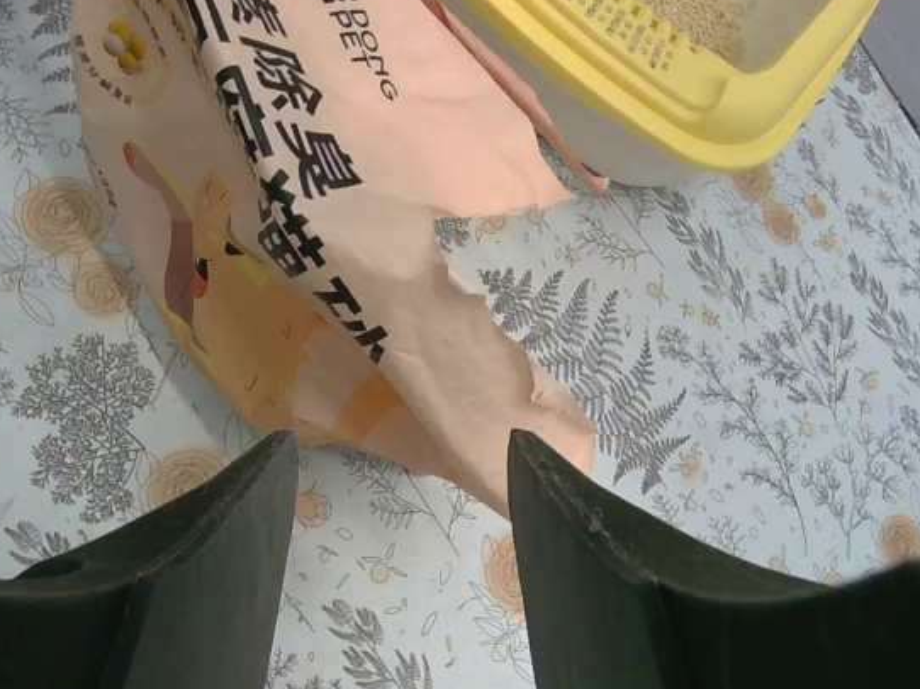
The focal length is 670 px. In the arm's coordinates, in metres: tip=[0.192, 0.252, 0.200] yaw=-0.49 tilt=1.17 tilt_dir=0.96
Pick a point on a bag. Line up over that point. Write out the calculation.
Bag: pixel (289, 111)
Where the gripper would land: (299, 503)
Offset right in the picture ≈ -0.028 m
Offset up in the picture ≈ 0.093 m
Picture right, in the arm's axes = (cos(yaw), sin(yaw)) = (cos(-0.49), sin(-0.49)) = (0.882, -0.471)
Picture up, in the arm's axes = (-sin(yaw), cos(yaw)) = (0.471, 0.882)
Move = offset right × picture right + offset up × picture up = -0.028 × (0.882, -0.471) + 0.093 × (0.471, 0.882) = (0.019, 0.095) m
Goal = tip + move = (0.192, 0.252) + (0.019, 0.095) = (0.211, 0.347) m
Distance to move = √(0.019² + 0.095²) = 0.097 m
Lined up already (within 0.02 m)? 0.097 ≥ 0.02, so no
